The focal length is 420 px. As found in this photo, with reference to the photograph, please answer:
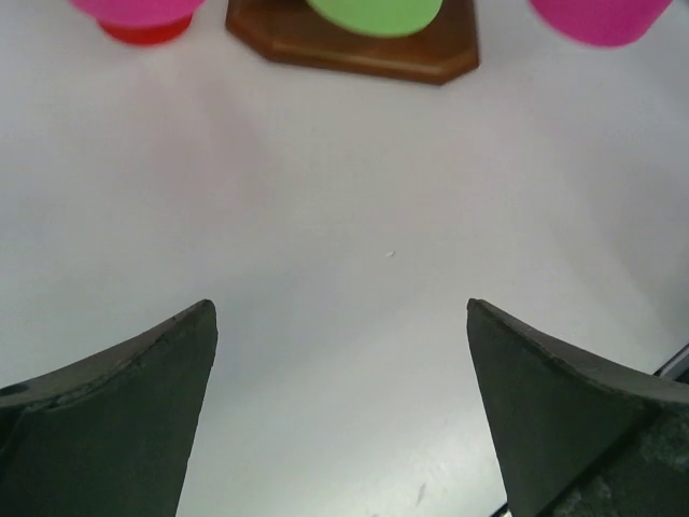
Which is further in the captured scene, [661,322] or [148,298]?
[661,322]

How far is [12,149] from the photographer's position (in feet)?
0.92

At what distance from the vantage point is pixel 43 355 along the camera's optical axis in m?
0.25

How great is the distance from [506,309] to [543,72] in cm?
23.3

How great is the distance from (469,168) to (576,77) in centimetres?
16.0

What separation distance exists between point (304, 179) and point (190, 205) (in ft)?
0.27

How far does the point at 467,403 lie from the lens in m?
0.28

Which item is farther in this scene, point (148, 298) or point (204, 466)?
point (148, 298)

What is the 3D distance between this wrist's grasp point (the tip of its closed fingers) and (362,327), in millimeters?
138

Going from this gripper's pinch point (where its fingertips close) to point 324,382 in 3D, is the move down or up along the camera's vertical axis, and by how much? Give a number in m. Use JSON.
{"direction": "down", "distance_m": 0.061}

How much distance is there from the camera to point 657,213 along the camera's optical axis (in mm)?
355

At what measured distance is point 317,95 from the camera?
33.5cm

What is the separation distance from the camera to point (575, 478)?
3.16 inches

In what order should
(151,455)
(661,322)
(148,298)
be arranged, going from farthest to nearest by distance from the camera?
(661,322), (148,298), (151,455)

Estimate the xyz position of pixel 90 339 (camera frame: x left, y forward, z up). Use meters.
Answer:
(0.157, 0.254, -0.049)

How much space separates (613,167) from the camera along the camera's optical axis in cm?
36.2

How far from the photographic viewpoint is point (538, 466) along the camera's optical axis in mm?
95

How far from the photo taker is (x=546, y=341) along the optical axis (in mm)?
102

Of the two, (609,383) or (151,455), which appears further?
(151,455)

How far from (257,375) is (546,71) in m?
0.37

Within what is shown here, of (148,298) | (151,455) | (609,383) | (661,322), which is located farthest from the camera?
(661,322)

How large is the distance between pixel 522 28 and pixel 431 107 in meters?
0.14

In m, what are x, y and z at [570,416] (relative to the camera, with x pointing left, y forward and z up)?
(-0.044, 0.082, -0.031)

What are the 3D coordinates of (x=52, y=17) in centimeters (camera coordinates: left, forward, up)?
(22.6, 31.7, 18.5)

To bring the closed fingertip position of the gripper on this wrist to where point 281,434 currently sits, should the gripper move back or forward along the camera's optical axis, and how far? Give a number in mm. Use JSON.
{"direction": "forward", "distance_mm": 106}

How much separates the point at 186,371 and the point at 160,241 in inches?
7.19

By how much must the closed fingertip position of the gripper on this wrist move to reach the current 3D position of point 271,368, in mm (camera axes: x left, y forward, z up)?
(46, 117, -51)
